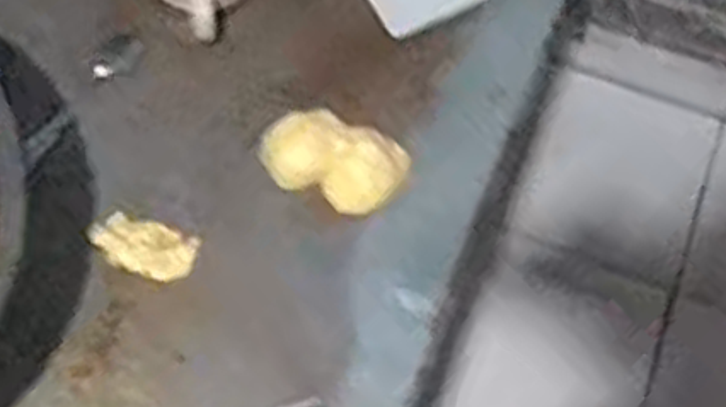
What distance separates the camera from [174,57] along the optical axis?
79.9 centimetres

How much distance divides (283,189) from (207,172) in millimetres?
55

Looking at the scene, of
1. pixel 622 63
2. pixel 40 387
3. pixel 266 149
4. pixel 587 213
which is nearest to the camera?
pixel 40 387

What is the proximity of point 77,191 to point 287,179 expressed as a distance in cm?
13.8

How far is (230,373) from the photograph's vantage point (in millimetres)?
700

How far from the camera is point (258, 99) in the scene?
31.36 inches

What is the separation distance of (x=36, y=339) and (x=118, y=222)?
0.308 feet

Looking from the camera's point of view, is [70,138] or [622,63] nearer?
[70,138]

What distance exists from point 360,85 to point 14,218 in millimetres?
289

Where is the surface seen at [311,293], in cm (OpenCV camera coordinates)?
(-3.3, 5.7, 73.1)

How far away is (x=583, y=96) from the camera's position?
1.738 m

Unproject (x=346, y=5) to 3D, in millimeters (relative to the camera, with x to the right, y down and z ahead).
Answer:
(-12, -142, 832)

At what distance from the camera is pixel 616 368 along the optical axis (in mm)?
1507

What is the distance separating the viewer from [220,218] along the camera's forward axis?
2.450 ft

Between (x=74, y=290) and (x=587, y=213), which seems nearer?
(x=74, y=290)

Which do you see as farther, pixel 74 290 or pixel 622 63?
pixel 622 63

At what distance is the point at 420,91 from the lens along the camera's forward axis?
798mm

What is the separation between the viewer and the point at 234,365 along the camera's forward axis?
70.3 centimetres

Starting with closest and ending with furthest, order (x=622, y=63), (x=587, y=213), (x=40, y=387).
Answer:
(x=40, y=387)
(x=622, y=63)
(x=587, y=213)

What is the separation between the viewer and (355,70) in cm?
80.9

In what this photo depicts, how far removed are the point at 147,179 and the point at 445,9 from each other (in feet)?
0.813

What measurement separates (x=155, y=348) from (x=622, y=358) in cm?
92.5

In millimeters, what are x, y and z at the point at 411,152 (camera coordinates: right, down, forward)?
(32, -34, 766)
